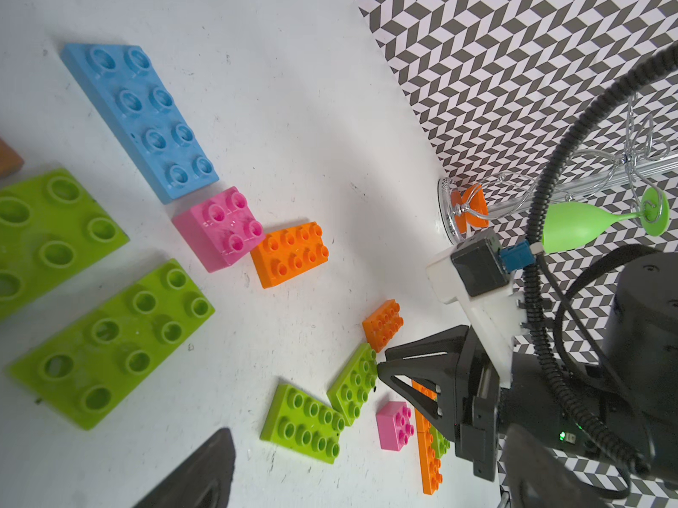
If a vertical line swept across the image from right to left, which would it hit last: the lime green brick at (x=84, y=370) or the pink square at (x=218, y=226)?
The lime green brick.

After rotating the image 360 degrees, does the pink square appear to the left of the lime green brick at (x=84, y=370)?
No.

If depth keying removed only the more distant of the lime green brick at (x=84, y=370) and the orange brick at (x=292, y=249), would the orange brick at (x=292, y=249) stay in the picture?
No.

